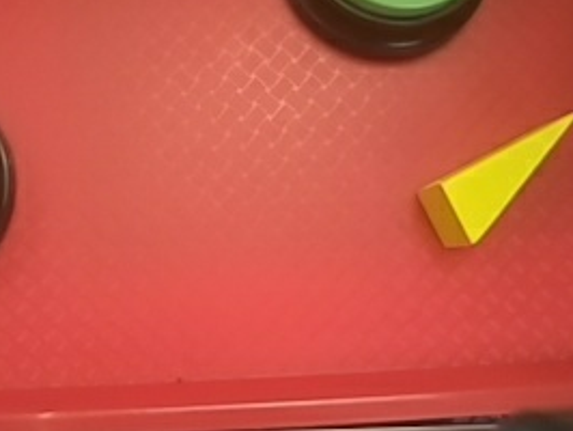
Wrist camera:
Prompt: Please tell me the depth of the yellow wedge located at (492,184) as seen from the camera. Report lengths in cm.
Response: The yellow wedge located at (492,184) sits about 27.9cm away.

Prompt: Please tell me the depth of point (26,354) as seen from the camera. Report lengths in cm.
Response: Point (26,354) sits about 27.9cm away.

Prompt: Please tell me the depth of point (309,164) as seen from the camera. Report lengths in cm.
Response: Point (309,164) sits about 30.2cm away.

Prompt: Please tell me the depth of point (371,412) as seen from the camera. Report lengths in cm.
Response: Point (371,412) sits about 28.0cm away.

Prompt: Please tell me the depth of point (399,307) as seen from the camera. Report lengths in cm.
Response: Point (399,307) sits about 29.8cm away.

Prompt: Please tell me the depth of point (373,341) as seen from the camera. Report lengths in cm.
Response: Point (373,341) sits about 29.5cm away.

